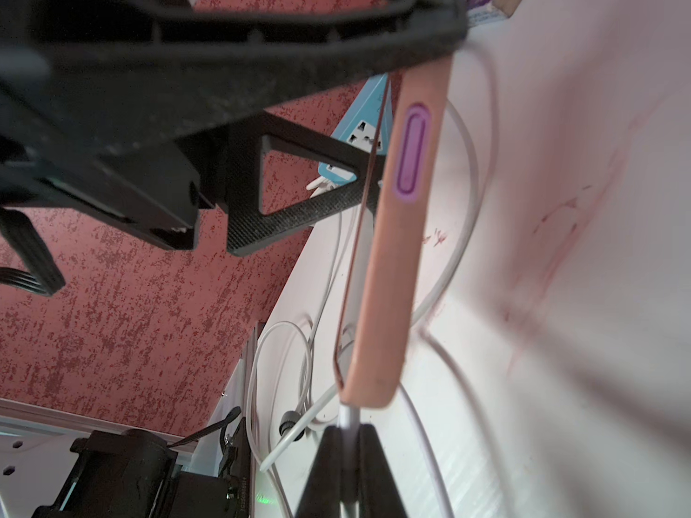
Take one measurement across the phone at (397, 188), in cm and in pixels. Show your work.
Physical size ≈ 7.1 cm
Endpoints: (360, 406), (419, 65)
Size in pixels = √((419 − 360)² + (406 − 65)²) = 346 px
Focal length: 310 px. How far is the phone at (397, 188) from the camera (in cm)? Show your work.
Depth = focal length × physical size ÷ size in pixels = 310 × 7.1 ÷ 346 = 6.4 cm
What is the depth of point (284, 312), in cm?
45.4
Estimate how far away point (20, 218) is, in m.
0.099
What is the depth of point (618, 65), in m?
0.128
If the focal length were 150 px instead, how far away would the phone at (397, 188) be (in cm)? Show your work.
Depth = focal length × physical size ÷ size in pixels = 150 × 7.1 ÷ 346 = 3.1 cm
